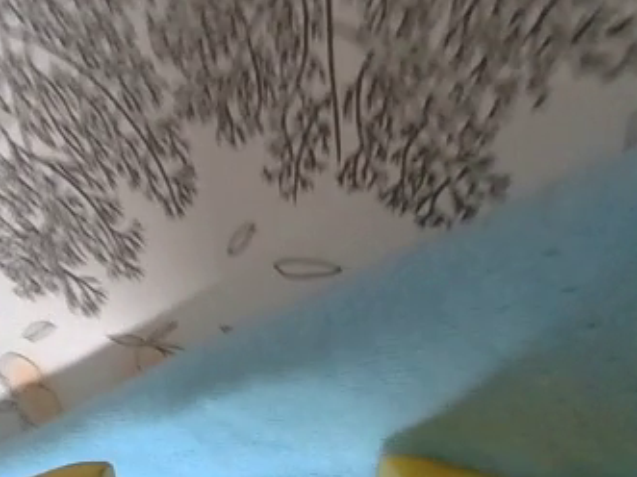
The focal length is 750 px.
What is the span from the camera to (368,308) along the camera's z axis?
94mm

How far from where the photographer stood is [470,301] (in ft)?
0.290

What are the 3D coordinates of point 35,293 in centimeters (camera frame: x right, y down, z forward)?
(-4.6, 0.9, 11.9)

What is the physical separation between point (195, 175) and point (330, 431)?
0.126 feet

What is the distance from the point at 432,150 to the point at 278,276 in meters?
0.027

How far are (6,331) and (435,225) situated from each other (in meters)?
0.079

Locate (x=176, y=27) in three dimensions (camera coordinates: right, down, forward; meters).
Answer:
(-0.018, -0.026, 0.091)

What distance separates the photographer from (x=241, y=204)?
0.097 metres

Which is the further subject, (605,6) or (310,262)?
(310,262)

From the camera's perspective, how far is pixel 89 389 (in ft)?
0.400

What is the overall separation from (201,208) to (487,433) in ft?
0.149

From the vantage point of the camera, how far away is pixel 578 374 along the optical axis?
0.282ft

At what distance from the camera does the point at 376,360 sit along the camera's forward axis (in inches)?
3.76

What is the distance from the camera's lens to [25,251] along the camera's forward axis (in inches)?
4.57

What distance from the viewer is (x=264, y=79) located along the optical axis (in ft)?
0.293

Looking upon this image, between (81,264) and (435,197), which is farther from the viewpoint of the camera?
(81,264)

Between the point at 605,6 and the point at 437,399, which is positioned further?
the point at 437,399

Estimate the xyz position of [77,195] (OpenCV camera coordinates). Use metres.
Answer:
(-0.035, -0.006, 0.108)

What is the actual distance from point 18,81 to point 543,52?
0.235 ft

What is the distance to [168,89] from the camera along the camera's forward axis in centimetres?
9.5
